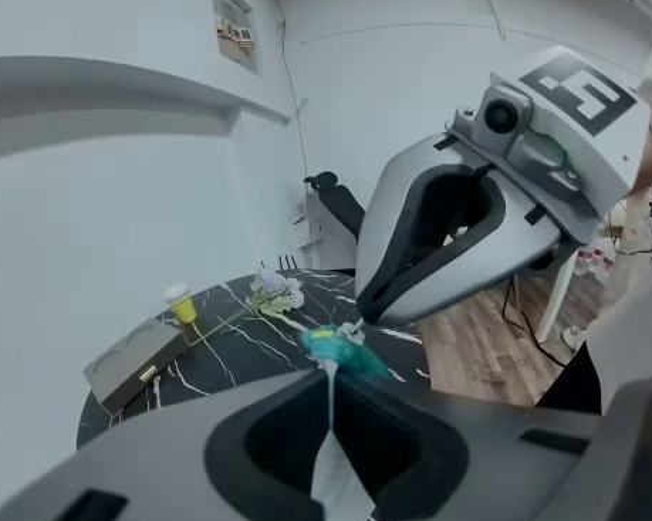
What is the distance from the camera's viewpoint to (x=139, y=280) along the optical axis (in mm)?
564

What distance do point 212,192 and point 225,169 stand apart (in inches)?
6.84

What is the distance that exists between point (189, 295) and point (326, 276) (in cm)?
41.8

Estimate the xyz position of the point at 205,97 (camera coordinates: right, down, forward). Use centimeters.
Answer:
(-53.2, -72.9, 74.4)

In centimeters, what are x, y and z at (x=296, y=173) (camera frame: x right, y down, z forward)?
(-25.3, -74.2, 175.1)

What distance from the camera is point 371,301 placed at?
0.088 metres

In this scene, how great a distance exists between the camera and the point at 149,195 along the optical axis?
61.0cm

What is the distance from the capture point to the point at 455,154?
103 mm

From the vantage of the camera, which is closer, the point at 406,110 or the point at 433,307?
the point at 433,307

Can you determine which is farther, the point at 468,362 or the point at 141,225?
the point at 468,362

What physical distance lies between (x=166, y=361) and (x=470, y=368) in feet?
4.541

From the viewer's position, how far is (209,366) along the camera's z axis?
390 millimetres

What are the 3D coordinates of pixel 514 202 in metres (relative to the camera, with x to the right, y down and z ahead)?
(0.093, -0.029, 0.084)

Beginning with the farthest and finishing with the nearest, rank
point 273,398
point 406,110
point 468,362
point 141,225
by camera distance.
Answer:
point 406,110 → point 468,362 → point 141,225 → point 273,398

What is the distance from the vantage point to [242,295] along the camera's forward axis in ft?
2.132

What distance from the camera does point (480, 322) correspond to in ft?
4.247

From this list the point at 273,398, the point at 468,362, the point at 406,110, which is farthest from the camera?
the point at 406,110

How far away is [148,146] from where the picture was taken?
0.584 meters

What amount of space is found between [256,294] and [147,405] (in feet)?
1.180

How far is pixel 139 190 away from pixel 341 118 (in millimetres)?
1488

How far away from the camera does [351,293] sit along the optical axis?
22.50 inches

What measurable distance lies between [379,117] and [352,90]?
297 mm

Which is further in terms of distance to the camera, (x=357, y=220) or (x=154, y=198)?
(x=357, y=220)
